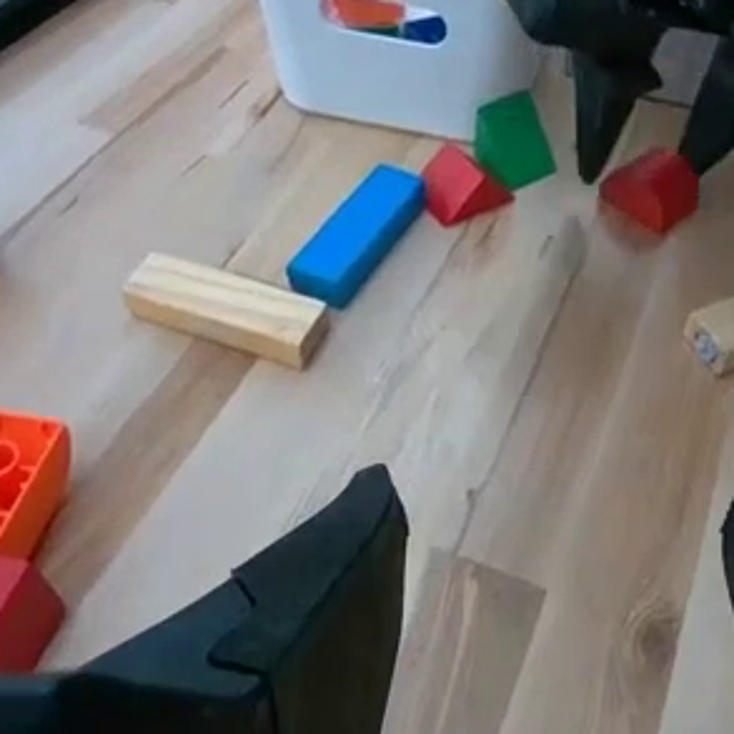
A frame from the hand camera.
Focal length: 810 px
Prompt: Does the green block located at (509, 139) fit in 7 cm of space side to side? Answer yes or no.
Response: Yes.

